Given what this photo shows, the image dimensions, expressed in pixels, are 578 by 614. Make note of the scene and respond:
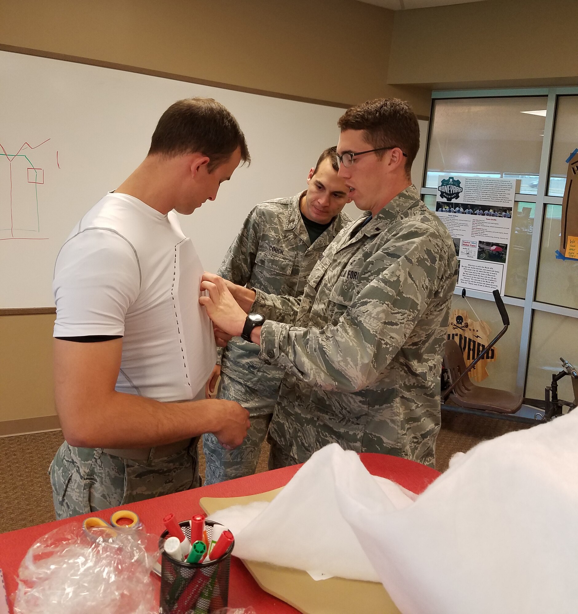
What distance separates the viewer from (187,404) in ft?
4.25

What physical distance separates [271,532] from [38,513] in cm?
230

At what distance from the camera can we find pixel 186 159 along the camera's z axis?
134 centimetres

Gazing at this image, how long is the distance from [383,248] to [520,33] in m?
3.32

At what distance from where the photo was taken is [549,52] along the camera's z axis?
12.5 ft

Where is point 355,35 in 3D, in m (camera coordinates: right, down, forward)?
(0.51, -2.09, 4.25)

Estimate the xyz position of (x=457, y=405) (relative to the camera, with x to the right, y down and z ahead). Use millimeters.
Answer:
(1277, 749, 4203)

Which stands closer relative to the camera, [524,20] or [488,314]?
[524,20]

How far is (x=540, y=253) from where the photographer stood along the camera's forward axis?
14.3 feet

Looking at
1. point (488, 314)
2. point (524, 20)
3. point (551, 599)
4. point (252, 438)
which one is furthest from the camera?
point (488, 314)

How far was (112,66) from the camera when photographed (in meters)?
3.43

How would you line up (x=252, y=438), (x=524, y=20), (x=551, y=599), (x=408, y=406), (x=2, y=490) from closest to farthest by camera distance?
(x=551, y=599), (x=408, y=406), (x=252, y=438), (x=2, y=490), (x=524, y=20)

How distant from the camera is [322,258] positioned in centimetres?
188

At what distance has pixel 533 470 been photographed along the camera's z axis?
0.63 metres

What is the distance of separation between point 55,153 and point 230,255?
1459 mm

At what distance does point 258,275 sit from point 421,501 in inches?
82.0

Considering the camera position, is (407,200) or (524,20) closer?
(407,200)

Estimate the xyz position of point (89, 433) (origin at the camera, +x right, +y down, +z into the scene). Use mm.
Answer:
(-397, 252, 1106)

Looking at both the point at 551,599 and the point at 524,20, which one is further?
the point at 524,20

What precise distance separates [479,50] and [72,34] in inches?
112

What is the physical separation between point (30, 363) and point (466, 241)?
3.46 m

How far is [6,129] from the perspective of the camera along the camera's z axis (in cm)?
320

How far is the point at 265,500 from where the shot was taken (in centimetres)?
111
